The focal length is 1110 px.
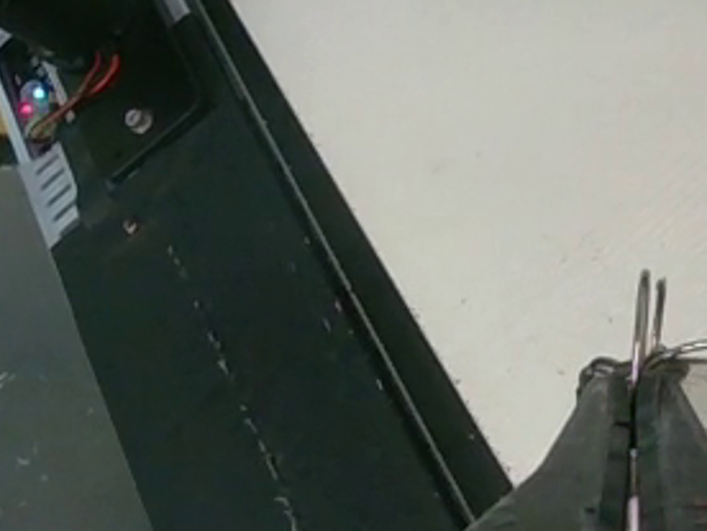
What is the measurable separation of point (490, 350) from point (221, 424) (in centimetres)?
13.7

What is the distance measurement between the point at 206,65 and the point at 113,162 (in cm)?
6.9

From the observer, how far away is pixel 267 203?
557mm

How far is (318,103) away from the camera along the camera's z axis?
55.9 centimetres

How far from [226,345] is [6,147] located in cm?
21.0

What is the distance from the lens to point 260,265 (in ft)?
1.801

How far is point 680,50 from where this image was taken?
0.454 meters

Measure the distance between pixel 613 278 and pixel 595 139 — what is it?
64 millimetres

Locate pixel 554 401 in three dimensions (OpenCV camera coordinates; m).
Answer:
(0.080, 0.055, 0.440)

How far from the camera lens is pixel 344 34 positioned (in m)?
0.564

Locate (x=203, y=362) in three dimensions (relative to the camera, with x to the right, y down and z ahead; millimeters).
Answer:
(-65, 45, 549)

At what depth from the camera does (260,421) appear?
1.710 feet

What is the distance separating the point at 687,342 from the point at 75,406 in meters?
0.315

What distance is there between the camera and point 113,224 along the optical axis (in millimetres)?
610

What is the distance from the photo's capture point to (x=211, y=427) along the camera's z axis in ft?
1.757

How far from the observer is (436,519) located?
45.7 cm

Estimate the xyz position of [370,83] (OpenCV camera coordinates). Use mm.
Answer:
(10, -87, 545)
